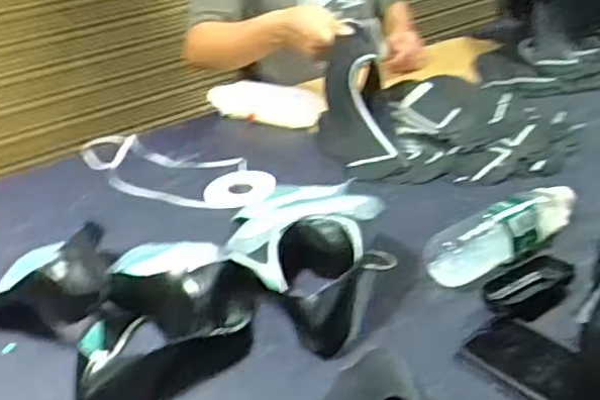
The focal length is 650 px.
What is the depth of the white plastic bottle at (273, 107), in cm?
121.2
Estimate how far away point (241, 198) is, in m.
0.98
